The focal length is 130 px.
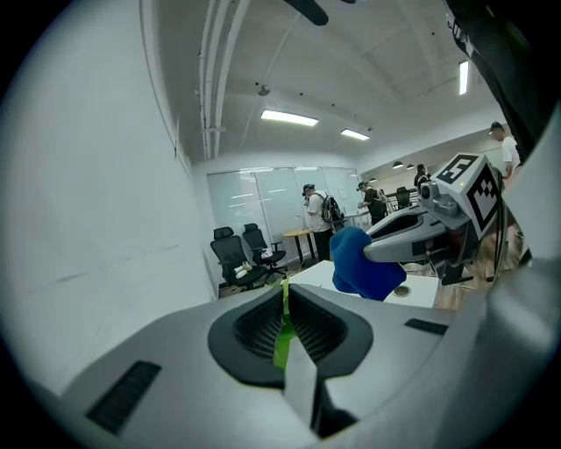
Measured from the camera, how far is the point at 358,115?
10.653ft

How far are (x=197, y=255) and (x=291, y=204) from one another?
7.885ft

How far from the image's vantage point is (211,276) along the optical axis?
209.4 cm

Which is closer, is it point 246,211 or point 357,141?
point 246,211

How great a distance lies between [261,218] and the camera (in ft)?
9.822

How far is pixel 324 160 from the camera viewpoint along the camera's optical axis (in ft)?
13.119

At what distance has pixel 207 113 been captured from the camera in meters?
1.366

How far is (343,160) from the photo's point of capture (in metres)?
4.443

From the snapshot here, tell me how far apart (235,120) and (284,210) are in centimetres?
242.4

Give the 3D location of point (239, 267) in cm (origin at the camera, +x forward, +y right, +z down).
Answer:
(197.7, -68.0, 70.5)

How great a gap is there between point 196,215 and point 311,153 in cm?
354.1

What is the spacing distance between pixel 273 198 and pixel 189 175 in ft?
6.020

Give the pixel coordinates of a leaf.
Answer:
[280, 352]

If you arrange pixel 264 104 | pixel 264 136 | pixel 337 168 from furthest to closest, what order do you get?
pixel 337 168 → pixel 264 136 → pixel 264 104

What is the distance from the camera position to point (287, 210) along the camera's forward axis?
3.266 meters

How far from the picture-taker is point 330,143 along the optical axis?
13.427 feet

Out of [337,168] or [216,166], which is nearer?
[216,166]

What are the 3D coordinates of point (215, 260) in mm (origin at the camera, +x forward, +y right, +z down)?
(2447, -1363, 776)
